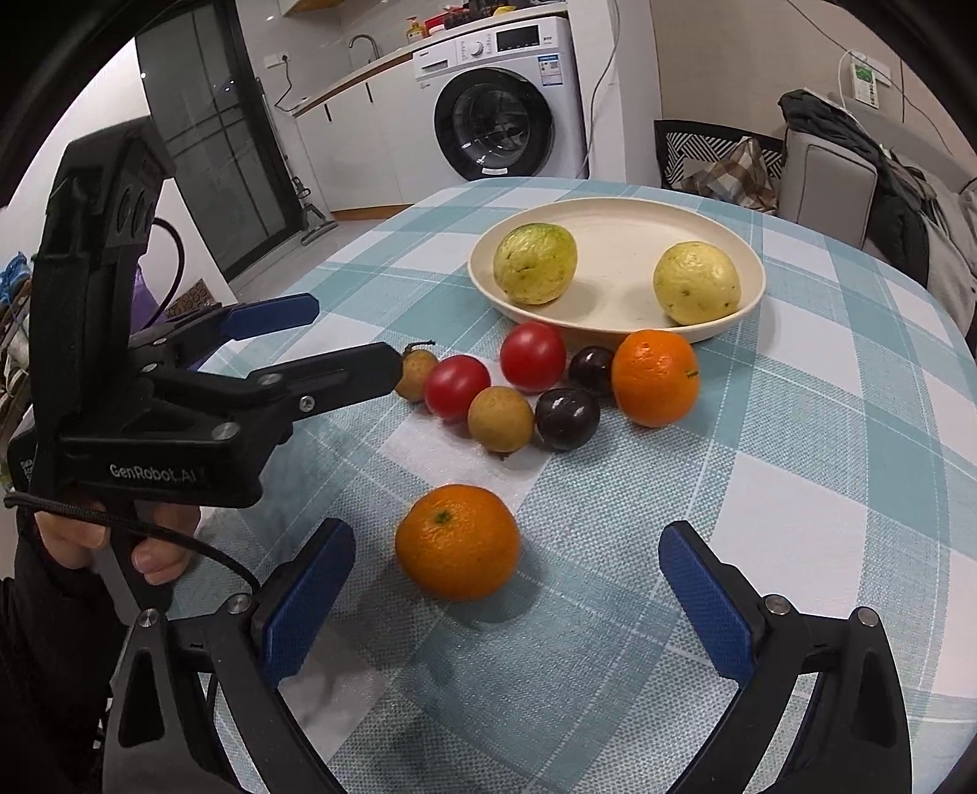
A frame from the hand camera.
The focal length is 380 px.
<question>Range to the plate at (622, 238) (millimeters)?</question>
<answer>262</answer>
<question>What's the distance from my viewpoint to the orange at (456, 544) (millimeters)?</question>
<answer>106</answer>
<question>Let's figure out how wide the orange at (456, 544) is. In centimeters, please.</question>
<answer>3.8</answer>
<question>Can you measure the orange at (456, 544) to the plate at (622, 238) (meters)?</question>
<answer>0.263</answer>
